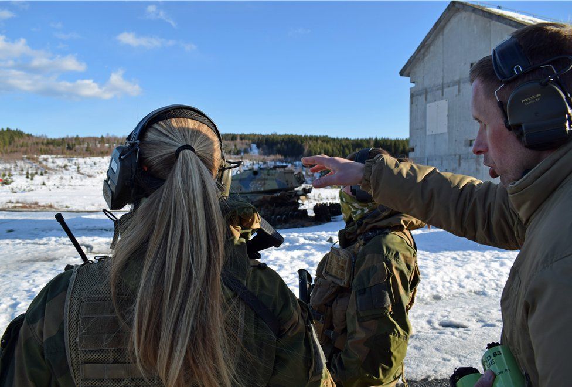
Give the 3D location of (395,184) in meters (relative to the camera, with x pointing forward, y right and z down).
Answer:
(2.42, 0.58, -0.04)

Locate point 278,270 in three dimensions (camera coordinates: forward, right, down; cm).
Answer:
(839, -15, 140)

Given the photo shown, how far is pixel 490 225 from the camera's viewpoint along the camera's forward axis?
2324 millimetres

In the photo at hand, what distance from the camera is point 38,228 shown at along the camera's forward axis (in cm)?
1441

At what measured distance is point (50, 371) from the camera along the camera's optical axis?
1393 mm

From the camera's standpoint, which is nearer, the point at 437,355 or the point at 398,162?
the point at 398,162

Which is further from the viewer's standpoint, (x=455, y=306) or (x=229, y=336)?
(x=455, y=306)

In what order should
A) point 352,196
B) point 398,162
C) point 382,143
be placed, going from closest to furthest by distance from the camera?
point 398,162 → point 352,196 → point 382,143

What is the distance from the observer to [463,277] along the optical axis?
802cm

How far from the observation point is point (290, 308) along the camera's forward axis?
156 cm

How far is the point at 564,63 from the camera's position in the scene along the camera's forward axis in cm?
138

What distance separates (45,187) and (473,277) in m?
33.8

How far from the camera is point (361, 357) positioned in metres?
2.67

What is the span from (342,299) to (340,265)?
0.23 metres

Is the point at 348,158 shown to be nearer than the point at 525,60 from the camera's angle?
No

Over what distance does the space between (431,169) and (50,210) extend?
2299cm

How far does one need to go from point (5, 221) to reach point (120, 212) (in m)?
6.09

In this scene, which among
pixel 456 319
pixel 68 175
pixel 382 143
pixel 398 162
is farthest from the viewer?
pixel 382 143

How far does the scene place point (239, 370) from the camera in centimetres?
149

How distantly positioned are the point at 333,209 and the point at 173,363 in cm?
1897

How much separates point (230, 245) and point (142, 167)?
1.52 feet

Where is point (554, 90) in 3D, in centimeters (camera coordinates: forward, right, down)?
(136, 80, -31)

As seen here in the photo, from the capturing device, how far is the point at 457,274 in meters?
8.20
